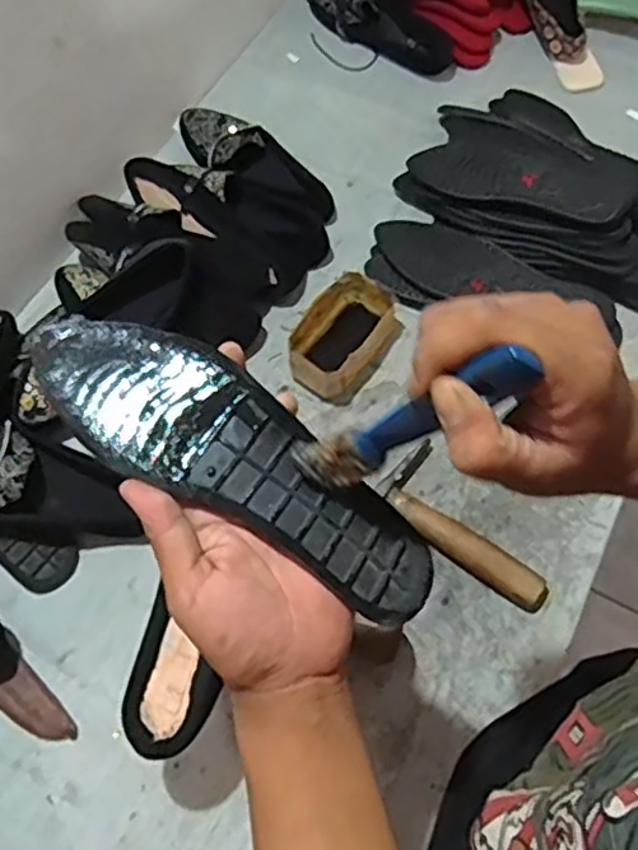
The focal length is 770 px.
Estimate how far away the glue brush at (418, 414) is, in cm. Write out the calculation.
Opposite edges: (306, 476), (537, 357)
Real size across the line of sight ≈ 11.7 cm
Size in pixels = √((537 − 306)² + (476 − 357)²) = 260 px
Distance = focal length × real size ÷ size in pixels = 770 × 11.7 ÷ 260 = 34.6 cm
